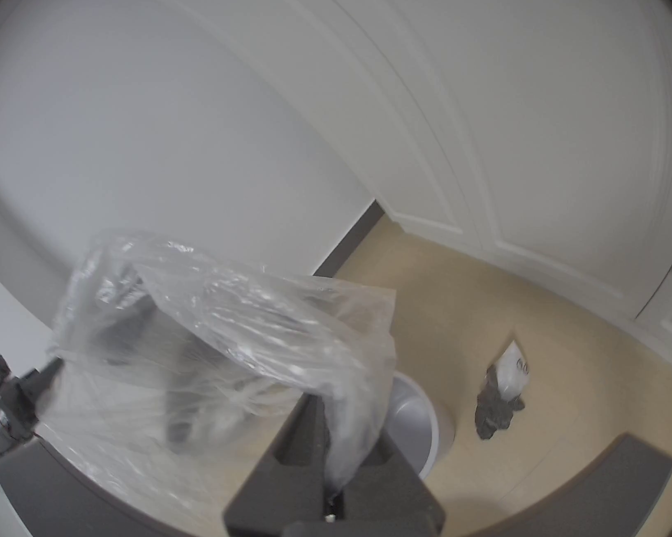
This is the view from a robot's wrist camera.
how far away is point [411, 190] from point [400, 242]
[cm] 35.1 cm
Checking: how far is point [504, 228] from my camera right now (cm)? 37.1 cm
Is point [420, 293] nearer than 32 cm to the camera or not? no
